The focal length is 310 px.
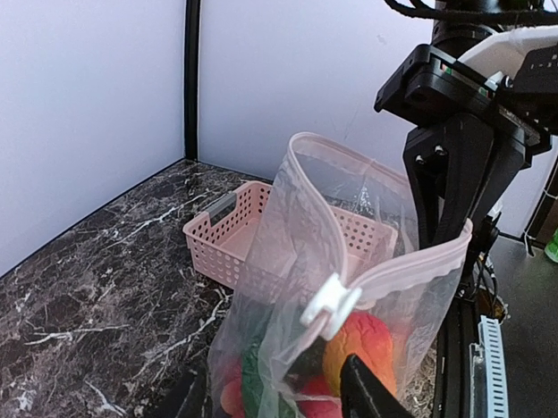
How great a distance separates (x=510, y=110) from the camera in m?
0.124

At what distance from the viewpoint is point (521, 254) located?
0.595 m

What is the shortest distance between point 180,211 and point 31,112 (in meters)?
0.371

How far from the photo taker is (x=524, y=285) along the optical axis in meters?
0.502

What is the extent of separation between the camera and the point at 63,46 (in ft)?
1.394

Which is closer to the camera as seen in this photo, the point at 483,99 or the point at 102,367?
the point at 483,99

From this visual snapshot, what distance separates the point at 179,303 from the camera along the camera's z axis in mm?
427

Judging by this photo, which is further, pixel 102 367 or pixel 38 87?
pixel 38 87

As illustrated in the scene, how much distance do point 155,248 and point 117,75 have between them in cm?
40.2

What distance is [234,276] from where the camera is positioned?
439mm

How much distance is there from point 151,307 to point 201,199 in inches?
12.59

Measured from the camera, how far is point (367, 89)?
670mm

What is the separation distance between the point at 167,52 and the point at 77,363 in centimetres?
73.5

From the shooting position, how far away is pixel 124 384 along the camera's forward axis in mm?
299

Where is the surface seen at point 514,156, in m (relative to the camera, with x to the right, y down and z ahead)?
(0.119, -0.026, 0.122)

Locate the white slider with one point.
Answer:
(331, 305)

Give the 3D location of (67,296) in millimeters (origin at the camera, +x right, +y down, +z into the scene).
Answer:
(-334, 140, 392)

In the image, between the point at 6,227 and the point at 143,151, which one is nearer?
the point at 6,227
